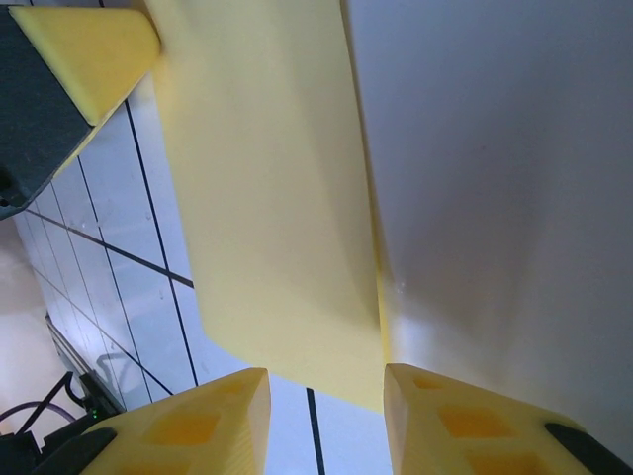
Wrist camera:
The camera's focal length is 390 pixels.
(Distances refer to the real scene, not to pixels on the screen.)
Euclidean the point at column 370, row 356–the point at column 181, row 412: 5.7 cm
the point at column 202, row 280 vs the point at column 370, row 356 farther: the point at column 202, row 280
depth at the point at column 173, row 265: 19.3 cm
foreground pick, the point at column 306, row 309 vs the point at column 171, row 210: the point at column 306, row 309
